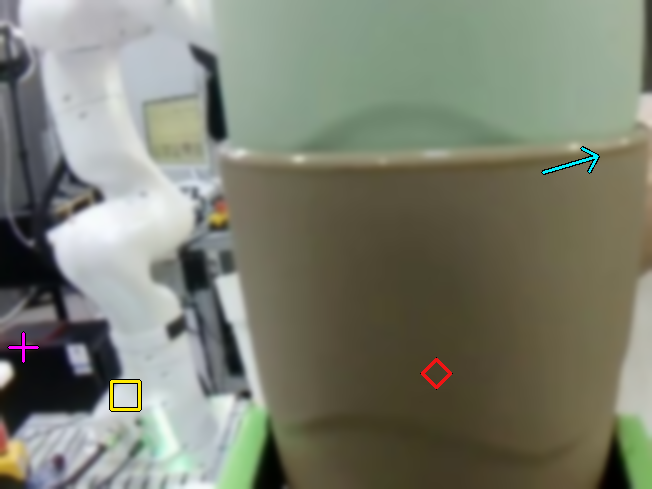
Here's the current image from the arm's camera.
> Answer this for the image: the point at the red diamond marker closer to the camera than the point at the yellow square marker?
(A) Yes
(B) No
(A) Yes
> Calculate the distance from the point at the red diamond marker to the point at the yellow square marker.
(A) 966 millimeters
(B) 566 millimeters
(A) 966 millimeters
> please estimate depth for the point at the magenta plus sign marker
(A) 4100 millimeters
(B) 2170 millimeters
(B) 2170 millimeters
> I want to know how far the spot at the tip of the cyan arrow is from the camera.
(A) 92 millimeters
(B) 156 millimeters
(A) 92 millimeters
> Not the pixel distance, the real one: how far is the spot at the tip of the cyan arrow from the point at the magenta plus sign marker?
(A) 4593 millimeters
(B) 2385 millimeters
(B) 2385 millimeters
